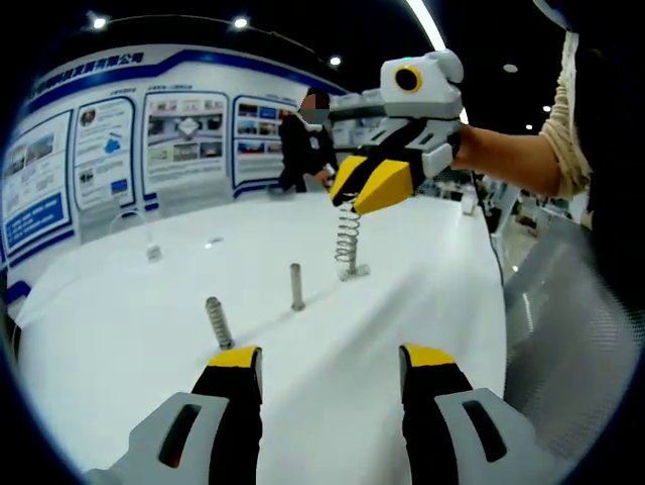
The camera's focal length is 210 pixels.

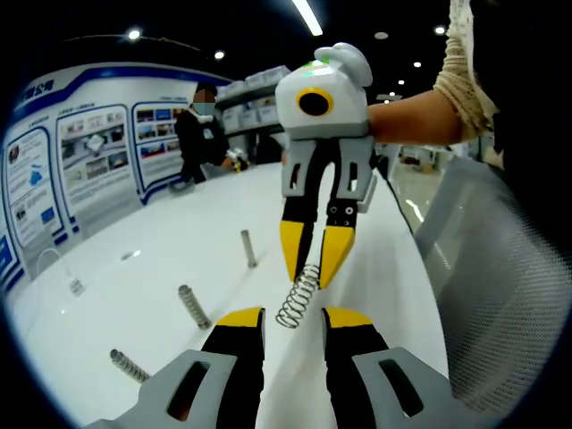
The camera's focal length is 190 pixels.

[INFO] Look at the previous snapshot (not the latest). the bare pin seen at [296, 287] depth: 24.2 cm.
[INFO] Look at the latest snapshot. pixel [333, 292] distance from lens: 20.9 cm.
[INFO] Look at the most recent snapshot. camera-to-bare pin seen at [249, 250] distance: 26.8 cm.
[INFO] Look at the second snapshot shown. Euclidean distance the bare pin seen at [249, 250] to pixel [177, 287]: 13.0 cm.
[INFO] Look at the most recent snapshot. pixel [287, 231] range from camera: 14.7 cm.
